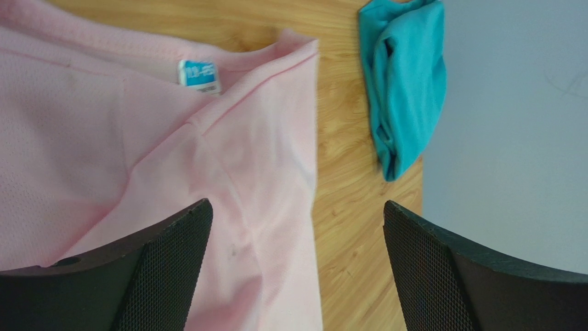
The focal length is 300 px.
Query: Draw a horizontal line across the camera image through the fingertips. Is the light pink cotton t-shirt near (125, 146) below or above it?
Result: above
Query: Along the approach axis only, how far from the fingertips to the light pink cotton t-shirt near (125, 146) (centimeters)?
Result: 2.4 centimeters
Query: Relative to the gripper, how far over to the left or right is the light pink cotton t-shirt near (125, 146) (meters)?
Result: left by 0.087 meters
